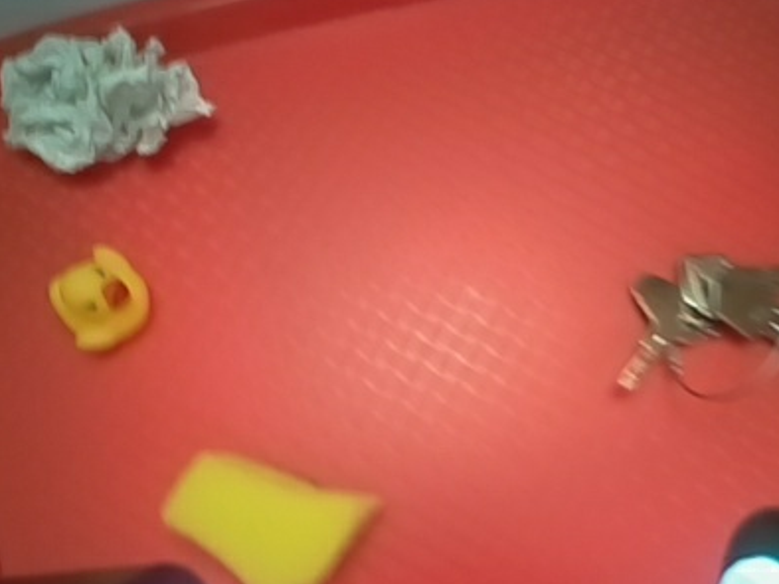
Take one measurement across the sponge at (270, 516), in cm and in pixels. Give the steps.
Physical span ≈ 5.7 cm
Edge pixels: (194, 461), (337, 564)
Span in pixels = sqrt((337 - 194)^2 + (564 - 461)^2) = 176 px
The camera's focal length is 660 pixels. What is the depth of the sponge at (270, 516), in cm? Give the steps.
Distance = focal length * physical span / span in pixels = 660 * 5.7 / 176 = 21.4 cm
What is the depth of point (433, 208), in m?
0.25
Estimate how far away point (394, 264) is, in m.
0.25
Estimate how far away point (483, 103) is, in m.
0.26
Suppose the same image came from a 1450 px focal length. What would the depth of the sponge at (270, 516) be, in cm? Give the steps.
Distance = focal length * physical span / span in pixels = 1450 * 5.7 / 176 = 47.0 cm
